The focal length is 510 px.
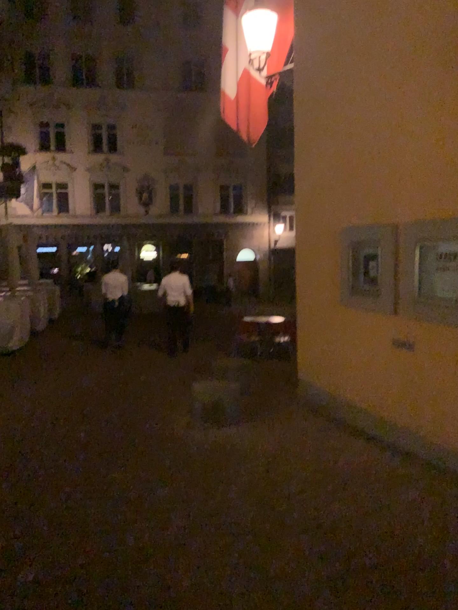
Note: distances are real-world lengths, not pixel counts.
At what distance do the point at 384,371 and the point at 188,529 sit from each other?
1987 millimetres

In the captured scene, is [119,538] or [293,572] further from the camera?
[119,538]

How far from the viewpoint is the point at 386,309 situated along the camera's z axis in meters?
3.98

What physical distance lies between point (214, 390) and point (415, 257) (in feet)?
7.61

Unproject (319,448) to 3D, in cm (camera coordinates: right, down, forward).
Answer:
(76, 124, 422)

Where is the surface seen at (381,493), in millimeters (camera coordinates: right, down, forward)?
(1035, 1315, 3422)

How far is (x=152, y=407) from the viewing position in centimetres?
500

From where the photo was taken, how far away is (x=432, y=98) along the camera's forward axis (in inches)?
137

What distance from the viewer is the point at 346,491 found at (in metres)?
3.49

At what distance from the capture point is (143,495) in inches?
136

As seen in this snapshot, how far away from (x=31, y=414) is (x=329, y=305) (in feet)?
9.84

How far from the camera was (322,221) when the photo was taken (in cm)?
483

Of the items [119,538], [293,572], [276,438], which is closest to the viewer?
[293,572]

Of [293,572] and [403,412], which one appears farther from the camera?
[403,412]

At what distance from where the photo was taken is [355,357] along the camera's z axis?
14.7ft

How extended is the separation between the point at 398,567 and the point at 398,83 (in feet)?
10.6

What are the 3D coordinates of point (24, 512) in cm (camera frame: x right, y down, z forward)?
(-130, 136, 323)

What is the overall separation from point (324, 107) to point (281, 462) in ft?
10.5

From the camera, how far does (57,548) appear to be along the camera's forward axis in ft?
9.11

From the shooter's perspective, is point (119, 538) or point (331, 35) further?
point (331, 35)

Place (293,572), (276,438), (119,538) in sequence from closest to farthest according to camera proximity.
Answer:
1. (293,572)
2. (119,538)
3. (276,438)

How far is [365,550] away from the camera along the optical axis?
2760mm

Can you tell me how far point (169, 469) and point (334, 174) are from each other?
9.66 feet
